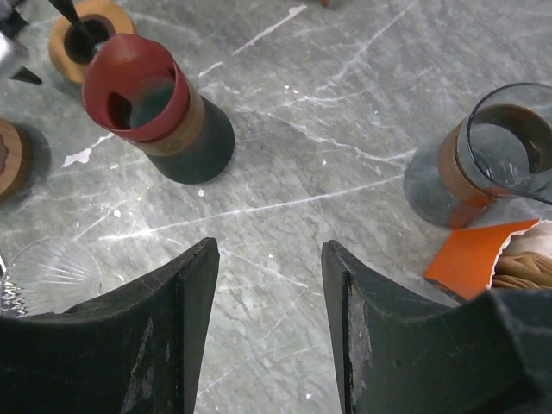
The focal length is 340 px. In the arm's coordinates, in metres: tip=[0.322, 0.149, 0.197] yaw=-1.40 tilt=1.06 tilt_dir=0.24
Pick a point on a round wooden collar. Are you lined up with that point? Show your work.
Round wooden collar: pixel (14, 146)
Where the gripper would land if it went straight down: (301, 254)
Offset right in the image ≈ -0.305 m
Offset up in the image ≈ 0.113 m
Image right, in the arm's axes = (cos(yaw), sin(yaw)) = (cos(-1.40), sin(-1.40)) = (0.170, -0.985)
Image up, in the arm's axes = (-sin(yaw), cos(yaw)) = (0.985, 0.170)
Move = offset right × image right + offset up × image up = -0.305 × (0.170, -0.985) + 0.113 × (0.985, 0.170) = (0.059, 0.320) m
Goal = tip + move = (0.322, 0.149) + (0.059, 0.320) = (0.381, 0.469) m
Distance to move = √(0.059² + 0.320²) = 0.325 m
Lined up (within 0.02 m)? 0.325 ≥ 0.02, so no
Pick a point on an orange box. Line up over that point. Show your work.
Orange box: pixel (461, 271)
Where the gripper would land if it went straight down: (301, 254)
Offset right in the image ≈ 0.118 m
Offset up in the image ≈ -0.013 m
Image right, in the arm's axes = (cos(yaw), sin(yaw)) = (cos(-1.40), sin(-1.40)) = (0.170, -0.985)
Image up, in the arm's axes = (-sin(yaw), cos(yaw)) = (0.985, 0.170)
Move = offset right × image right + offset up × image up = 0.118 × (0.170, -0.985) + (-0.013) × (0.985, 0.170) = (0.007, -0.118) m
Goal = tip + move = (0.322, 0.149) + (0.007, -0.118) = (0.329, 0.031) m
Distance to move = √(0.007² + (-0.118)²) = 0.118 m
Lined up before moving (within 0.02 m)? 0.118 ≥ 0.02, so no
